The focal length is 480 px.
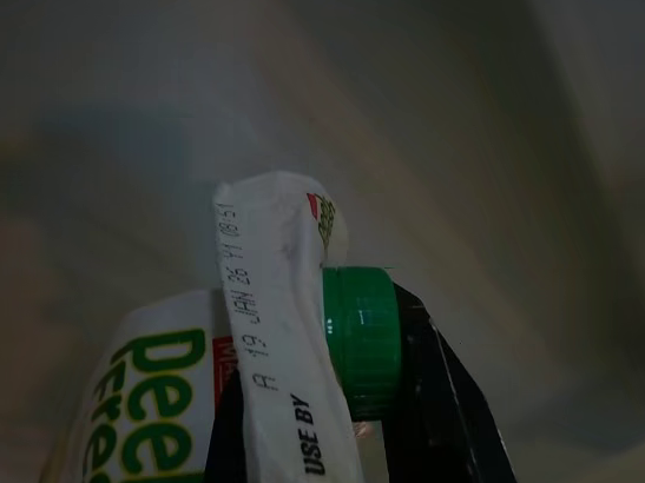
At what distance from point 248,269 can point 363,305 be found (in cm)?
2.1

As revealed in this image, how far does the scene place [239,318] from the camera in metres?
0.075

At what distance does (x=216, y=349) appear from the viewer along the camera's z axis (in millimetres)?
102

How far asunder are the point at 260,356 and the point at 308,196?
4.3 cm

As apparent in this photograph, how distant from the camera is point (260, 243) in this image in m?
0.086

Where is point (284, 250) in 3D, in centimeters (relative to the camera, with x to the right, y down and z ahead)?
(-0.7, 0.2, 8.5)

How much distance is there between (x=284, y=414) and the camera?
0.066 metres

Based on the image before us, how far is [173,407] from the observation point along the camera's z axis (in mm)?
101

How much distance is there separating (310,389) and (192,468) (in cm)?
4.2

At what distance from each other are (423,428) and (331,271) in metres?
0.032

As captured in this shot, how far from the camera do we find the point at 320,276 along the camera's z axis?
0.086m

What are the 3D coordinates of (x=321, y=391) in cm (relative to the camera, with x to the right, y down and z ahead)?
(0.0, 2.2, 6.9)

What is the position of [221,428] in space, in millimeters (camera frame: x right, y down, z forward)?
(-15, 27, 68)

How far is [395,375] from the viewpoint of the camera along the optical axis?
0.252 ft

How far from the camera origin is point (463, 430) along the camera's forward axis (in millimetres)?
68

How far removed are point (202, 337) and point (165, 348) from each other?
1.0cm

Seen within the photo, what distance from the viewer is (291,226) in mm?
91
